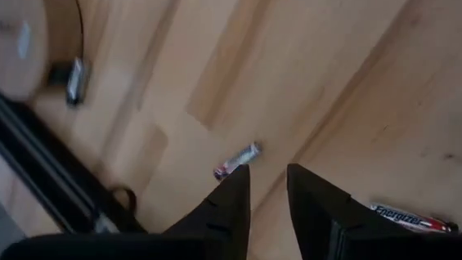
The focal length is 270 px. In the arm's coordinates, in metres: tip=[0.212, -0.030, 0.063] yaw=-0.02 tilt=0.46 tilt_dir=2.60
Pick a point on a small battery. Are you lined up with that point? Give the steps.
Small battery: at (251, 152)
Where the gripper would land: (300, 146)
Error right in the image ~ -0.037 m
Error up in the image ~ -0.008 m
Image right, in the arm's axes = (cos(yaw), sin(yaw)) = (cos(-0.02), sin(-0.02)) = (1.000, -0.020)
Image up, in the arm's axes = (-sin(yaw), cos(yaw)) = (0.020, 1.000)
Move = error right * image right + error up * image up = -0.037 * (1.000, -0.020) + (-0.008) * (0.020, 1.000) = (-0.037, -0.007) m
Goal = tip + move = (0.212, -0.030) + (-0.037, -0.007) = (0.175, -0.037) m
Length of the move = sqrt((-0.037)**2 + (-0.007)**2) = 0.038 m
Lined up (within 0.02 m)? 0.038 >= 0.02, so no
